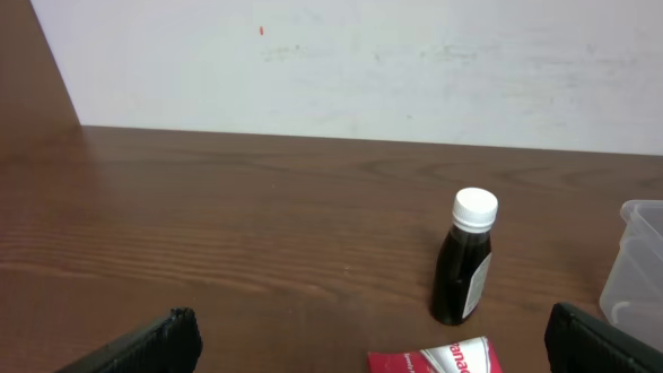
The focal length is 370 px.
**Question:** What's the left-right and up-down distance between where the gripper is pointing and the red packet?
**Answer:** 0.054m to the right / 0.127m down

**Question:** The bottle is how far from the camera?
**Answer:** ~0.268m

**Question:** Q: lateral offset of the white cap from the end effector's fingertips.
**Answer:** 0.078m to the right

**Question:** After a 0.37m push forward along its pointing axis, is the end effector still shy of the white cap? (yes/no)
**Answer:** No

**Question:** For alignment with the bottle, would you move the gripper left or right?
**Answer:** Right

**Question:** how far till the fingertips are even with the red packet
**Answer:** ~0.086m

